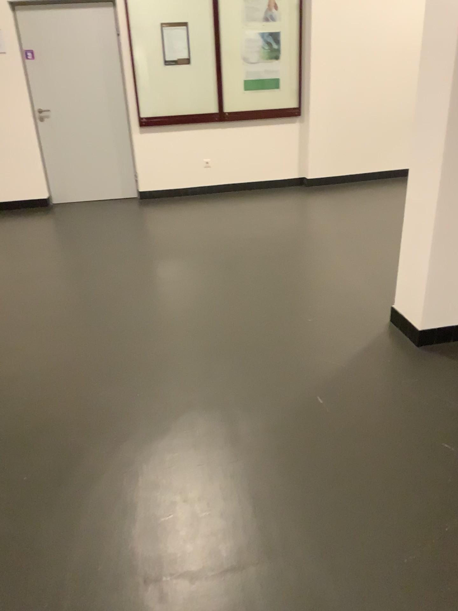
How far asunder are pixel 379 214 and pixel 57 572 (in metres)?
4.21

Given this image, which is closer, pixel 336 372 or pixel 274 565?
pixel 274 565

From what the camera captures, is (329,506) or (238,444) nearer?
(329,506)

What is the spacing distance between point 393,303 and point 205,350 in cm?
107

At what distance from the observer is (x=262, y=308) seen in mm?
3121

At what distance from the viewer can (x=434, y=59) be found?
7.21 feet

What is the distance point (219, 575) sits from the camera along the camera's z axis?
4.93ft

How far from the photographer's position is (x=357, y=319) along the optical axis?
9.59 feet

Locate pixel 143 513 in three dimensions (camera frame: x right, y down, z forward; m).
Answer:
(-0.29, 0.74, 1.73)

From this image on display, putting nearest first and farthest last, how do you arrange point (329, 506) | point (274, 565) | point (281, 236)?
point (274, 565), point (329, 506), point (281, 236)

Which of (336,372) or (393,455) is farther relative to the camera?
(336,372)

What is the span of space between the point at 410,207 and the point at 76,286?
7.56 feet

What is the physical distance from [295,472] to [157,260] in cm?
249

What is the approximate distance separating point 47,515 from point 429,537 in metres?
1.27

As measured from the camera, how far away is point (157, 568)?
1534 mm

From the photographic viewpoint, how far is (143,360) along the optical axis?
8.64ft

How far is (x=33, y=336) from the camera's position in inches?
115

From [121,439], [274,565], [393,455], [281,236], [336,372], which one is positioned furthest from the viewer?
[281,236]

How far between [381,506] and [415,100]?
1769mm

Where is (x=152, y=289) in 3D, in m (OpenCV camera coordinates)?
(-0.52, -0.07, 3.49)

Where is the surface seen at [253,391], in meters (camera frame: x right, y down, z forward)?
(0.12, 0.43, 2.35)

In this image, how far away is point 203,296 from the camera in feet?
10.9

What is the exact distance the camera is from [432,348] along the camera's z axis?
259 cm
